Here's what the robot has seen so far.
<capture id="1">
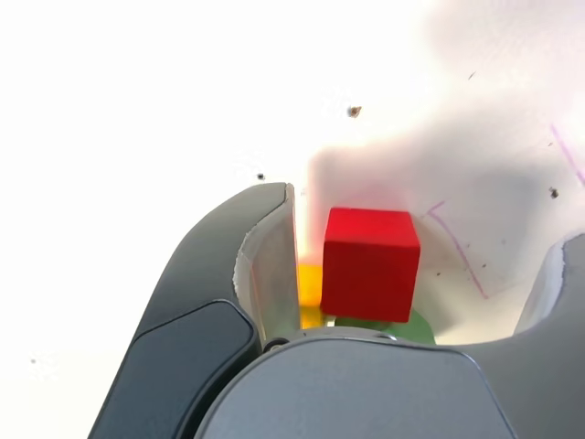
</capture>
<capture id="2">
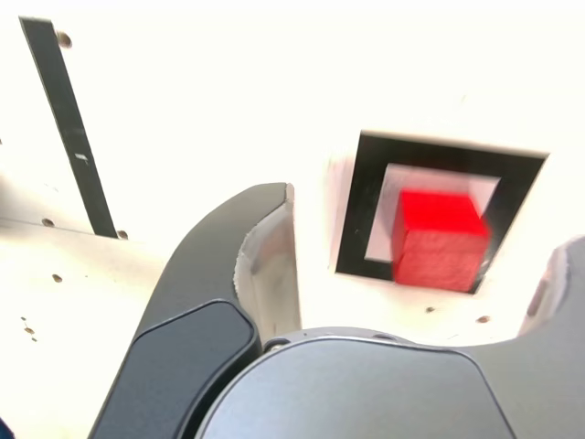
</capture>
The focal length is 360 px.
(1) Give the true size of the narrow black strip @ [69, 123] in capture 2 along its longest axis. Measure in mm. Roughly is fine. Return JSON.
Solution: {"result_mm": 149}
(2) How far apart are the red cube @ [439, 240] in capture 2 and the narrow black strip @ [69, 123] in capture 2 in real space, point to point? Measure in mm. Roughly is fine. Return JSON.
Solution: {"result_mm": 231}
